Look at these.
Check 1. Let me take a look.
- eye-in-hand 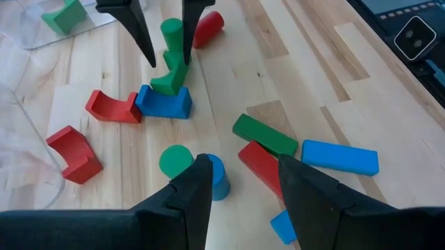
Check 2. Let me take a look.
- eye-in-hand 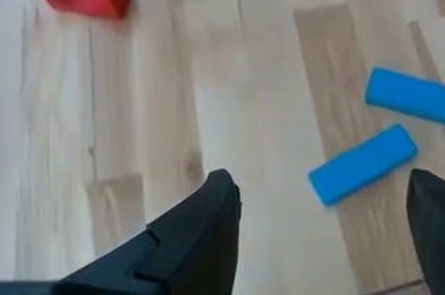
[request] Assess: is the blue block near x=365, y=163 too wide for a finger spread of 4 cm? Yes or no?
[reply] No.
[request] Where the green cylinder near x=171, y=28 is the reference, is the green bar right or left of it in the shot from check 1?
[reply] Right.
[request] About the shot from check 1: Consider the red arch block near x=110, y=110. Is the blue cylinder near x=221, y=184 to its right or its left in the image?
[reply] Right.
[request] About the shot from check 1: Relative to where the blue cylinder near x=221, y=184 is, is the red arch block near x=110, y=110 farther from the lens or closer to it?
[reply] Farther.
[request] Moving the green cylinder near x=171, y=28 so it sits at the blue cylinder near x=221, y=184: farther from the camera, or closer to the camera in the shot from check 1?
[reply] Closer.
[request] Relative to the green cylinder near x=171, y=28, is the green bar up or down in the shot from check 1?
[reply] Down.
